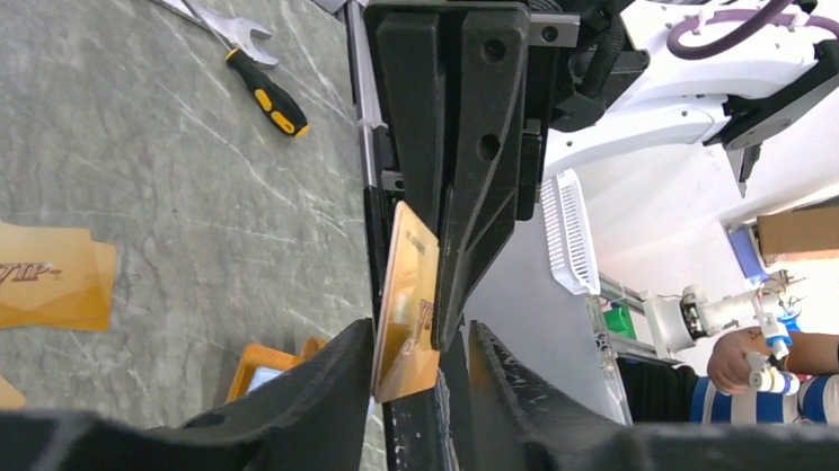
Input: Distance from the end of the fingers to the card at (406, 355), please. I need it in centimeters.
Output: 0.9 cm
